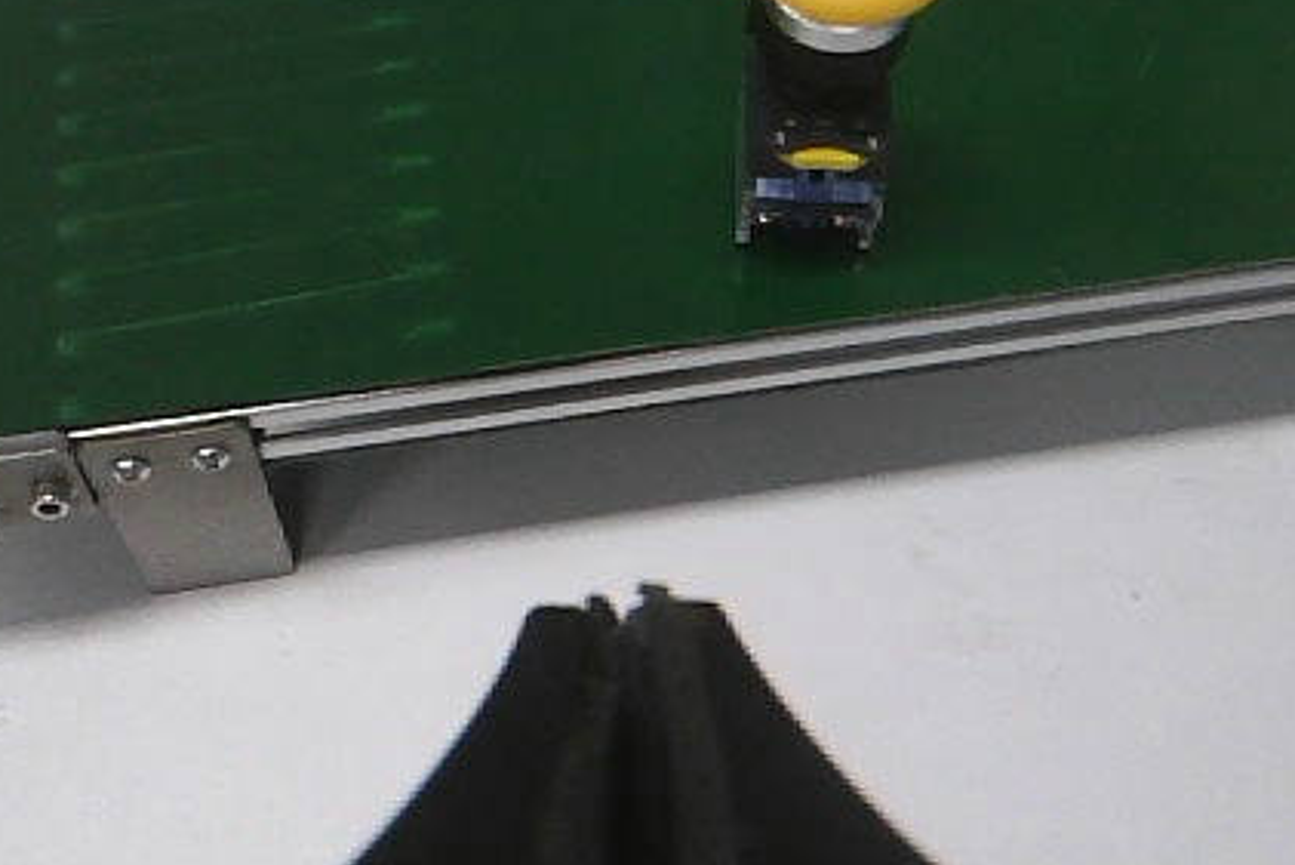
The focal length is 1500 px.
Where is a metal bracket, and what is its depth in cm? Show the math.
Location: (183, 494)
Edge pixels: (107, 517), (268, 491)
Apparent span = sqrt((268 - 107)**2 + (517 - 491)**2) = 163 px
Real span ~ 3.4 cm
Depth = focal length * real span / apparent span = 1500 * 3.4 / 163 = 31.3 cm
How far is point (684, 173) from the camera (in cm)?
33.7
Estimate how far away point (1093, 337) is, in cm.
33.6
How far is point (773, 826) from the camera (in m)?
0.083
